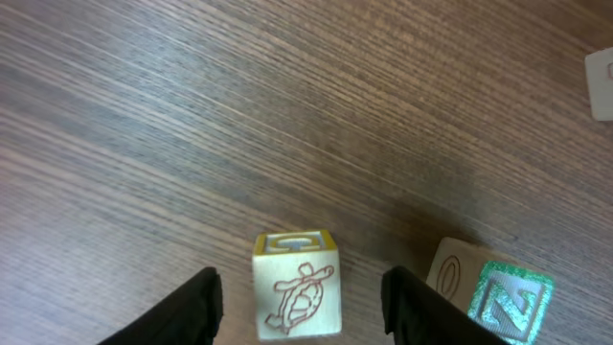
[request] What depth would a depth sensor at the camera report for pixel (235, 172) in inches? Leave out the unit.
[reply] 5.2
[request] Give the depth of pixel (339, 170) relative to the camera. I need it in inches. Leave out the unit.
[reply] 5.4
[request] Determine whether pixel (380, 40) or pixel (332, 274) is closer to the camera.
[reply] pixel (332, 274)
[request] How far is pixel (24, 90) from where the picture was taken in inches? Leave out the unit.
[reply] 4.9
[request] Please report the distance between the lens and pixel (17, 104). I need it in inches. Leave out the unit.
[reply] 4.9
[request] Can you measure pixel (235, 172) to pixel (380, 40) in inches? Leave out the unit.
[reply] 3.4
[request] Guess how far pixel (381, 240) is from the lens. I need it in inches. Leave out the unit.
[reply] 5.5
